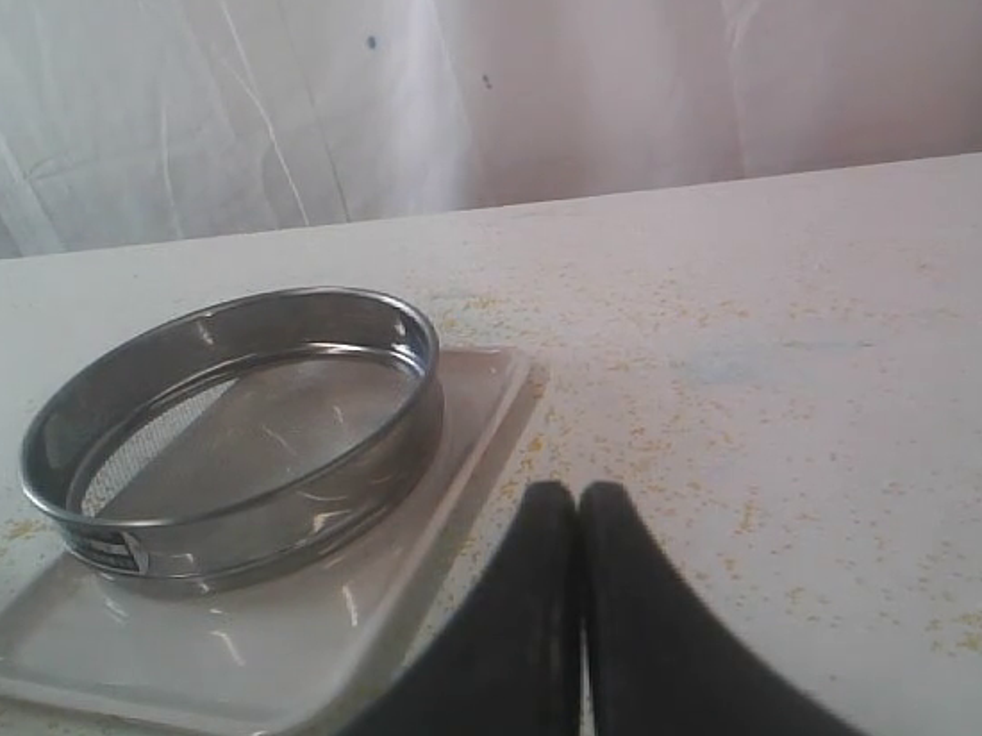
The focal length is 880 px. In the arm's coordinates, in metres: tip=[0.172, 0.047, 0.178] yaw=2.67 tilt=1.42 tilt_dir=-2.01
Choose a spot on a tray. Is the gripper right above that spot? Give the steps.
Tray: at (349, 624)
Spot straight below the gripper: below the picture
Error right in the picture ~ -0.119 m
Error up in the picture ~ 0.167 m
Picture right, in the arm's axes = (cos(yaw), sin(yaw)) = (cos(2.67), sin(2.67)) = (-0.891, 0.454)
Picture up, in the arm's axes = (-sin(yaw), cos(yaw)) = (-0.454, -0.891)
Move = error right * picture right + error up * picture up = -0.119 * (-0.891, 0.454) + 0.167 * (-0.454, -0.891) = (0.030, -0.203) m
Goal = tip + move = (0.172, 0.047) + (0.030, -0.203) = (0.202, -0.156) m
Length of the move = sqrt(0.030**2 + (-0.203)**2) = 0.205 m
Lined up (within 0.02 m)? 0.205 >= 0.02, so no
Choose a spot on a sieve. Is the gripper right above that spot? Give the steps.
Sieve: at (259, 517)
Spot straight below the gripper: below the picture
Error right in the picture ~ -0.151 m
Error up in the picture ~ 0.192 m
Picture right, in the arm's axes = (cos(yaw), sin(yaw)) = (cos(2.67), sin(2.67)) = (-0.891, 0.454)
Picture up, in the arm's axes = (-sin(yaw), cos(yaw)) = (-0.454, -0.891)
Move = error right * picture right + error up * picture up = -0.151 * (-0.891, 0.454) + 0.192 * (-0.454, -0.891) = (0.047, -0.240) m
Goal = tip + move = (0.172, 0.047) + (0.047, -0.240) = (0.219, -0.193) m
Length of the move = sqrt(0.047**2 + (-0.240)**2) = 0.245 m
Lined up (within 0.02 m)? 0.245 >= 0.02, so no
